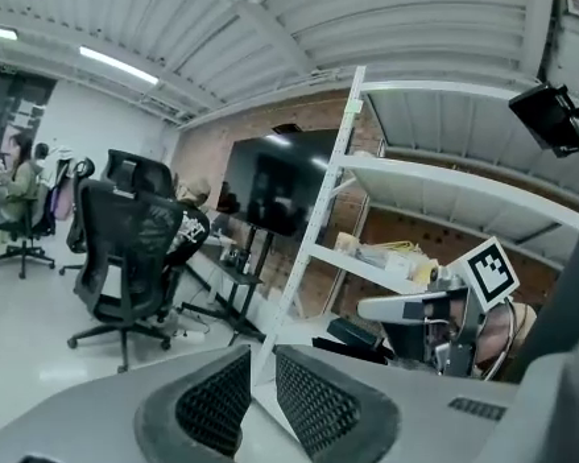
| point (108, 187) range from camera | 0.66 meters. |
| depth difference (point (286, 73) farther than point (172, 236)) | 1.30 meters. |
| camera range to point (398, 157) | 1.35 meters. |
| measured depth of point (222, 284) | 2.15 meters. |
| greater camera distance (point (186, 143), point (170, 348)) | Point (186, 143). |
